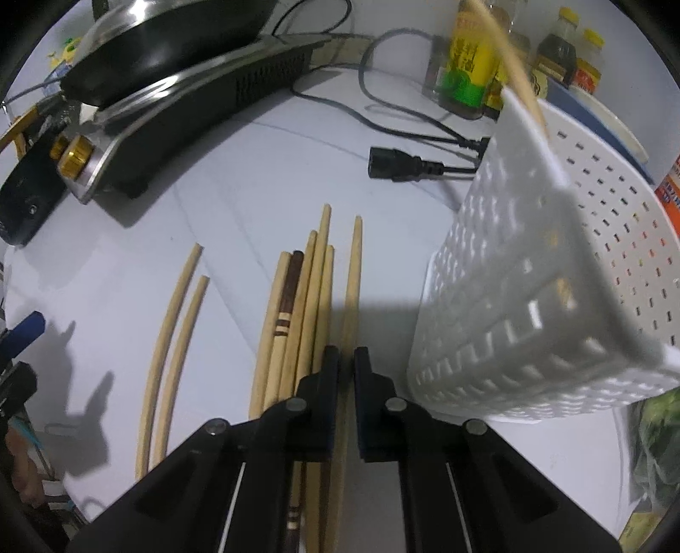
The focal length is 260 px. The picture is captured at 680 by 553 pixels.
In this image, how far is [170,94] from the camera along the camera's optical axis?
0.150 m

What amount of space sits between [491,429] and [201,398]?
13.7 cm

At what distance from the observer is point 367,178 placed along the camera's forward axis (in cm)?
19.7

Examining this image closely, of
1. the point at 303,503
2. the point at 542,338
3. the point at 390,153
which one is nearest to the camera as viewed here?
the point at 542,338

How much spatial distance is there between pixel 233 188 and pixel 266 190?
0.031 meters

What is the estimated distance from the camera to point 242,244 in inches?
6.49

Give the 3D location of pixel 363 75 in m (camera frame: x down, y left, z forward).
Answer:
(-0.358, -0.033, 0.339)

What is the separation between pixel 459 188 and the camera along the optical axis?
19.7 cm

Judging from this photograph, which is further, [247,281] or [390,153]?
[390,153]

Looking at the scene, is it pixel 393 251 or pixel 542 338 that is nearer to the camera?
pixel 542 338

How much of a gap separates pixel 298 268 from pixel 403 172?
4.42 inches

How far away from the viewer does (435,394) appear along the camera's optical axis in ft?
0.320

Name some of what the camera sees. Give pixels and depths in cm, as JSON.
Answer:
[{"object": "white perforated holder", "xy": [531, 298], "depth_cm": 4.1}]

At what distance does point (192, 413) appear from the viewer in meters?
0.113

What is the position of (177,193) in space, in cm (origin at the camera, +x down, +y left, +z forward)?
(-8.4, 15.2, 19.3)

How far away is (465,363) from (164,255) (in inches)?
7.83

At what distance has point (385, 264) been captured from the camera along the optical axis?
6.27 inches

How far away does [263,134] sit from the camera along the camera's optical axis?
0.766 feet
